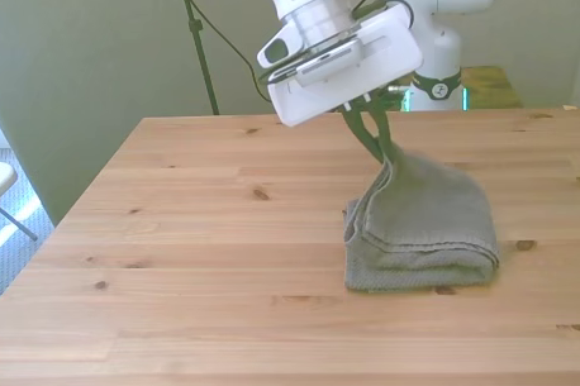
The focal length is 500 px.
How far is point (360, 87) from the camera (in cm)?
62.8
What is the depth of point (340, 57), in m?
0.622
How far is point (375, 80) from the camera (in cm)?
62.3
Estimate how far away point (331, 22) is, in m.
0.588
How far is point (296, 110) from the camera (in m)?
0.643
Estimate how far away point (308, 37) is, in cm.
59.3
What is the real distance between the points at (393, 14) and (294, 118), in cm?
18.0
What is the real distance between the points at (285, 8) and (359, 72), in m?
0.116
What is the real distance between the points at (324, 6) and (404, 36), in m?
0.101
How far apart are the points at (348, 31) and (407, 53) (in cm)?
7.6
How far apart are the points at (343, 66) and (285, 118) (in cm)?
10.2
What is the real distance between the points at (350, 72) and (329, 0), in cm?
9.0
